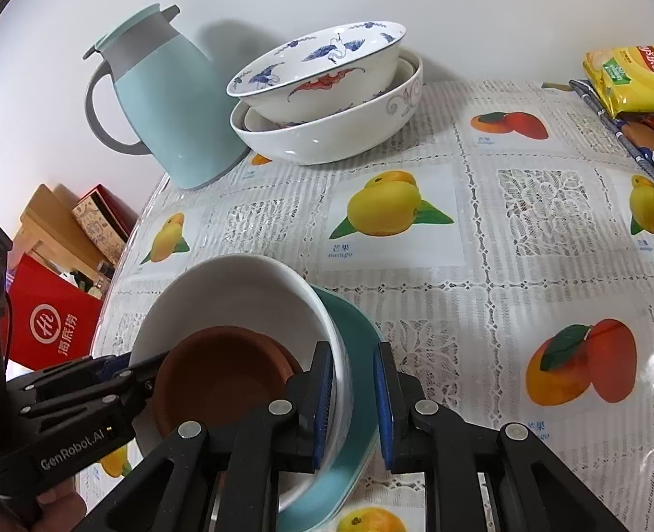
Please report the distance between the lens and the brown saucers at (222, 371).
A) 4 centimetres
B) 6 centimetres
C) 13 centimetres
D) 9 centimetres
C)
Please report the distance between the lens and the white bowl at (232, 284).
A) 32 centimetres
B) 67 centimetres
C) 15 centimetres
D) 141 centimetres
C)
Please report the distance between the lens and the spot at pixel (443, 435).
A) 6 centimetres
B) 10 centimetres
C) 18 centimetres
A)
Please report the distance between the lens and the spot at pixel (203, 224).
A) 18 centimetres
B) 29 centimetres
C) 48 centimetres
B)
